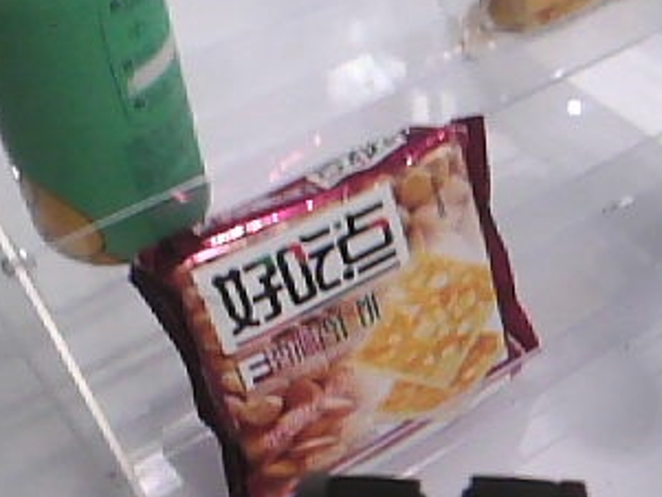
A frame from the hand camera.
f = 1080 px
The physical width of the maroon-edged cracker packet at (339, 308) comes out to 5.4 inches.
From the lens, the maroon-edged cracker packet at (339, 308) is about 15.6 inches away.
